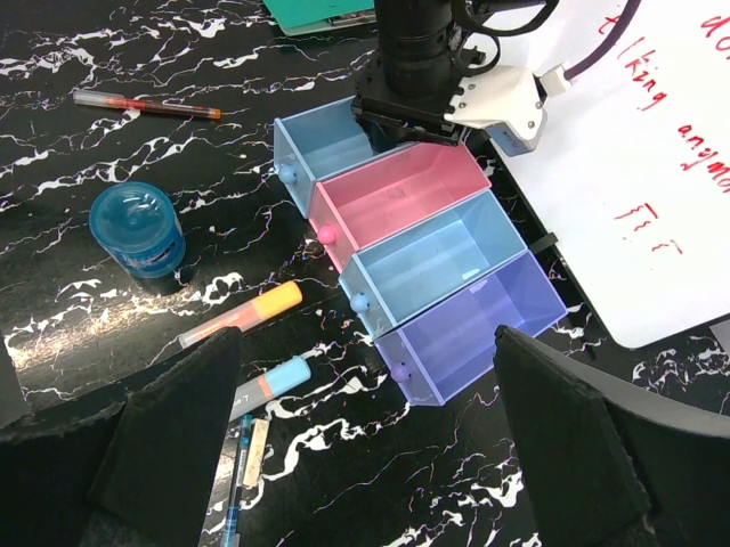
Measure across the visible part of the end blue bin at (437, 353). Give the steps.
Real size ≈ 18.2 cm
Edges: (396, 380), (552, 286)
Size in the image = √((552 - 396)² + (380 - 286)²) = 182 px
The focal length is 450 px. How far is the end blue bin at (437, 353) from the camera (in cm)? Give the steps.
Distance = focal length × real size / size in the image = 450 × 18.2 / 182 = 45.0 cm
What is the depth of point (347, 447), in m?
0.419
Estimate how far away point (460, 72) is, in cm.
35.5
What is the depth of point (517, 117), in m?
0.336
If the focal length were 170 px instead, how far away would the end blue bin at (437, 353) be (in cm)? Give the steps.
Distance = focal length × real size / size in the image = 170 × 18.2 / 182 = 17.0 cm
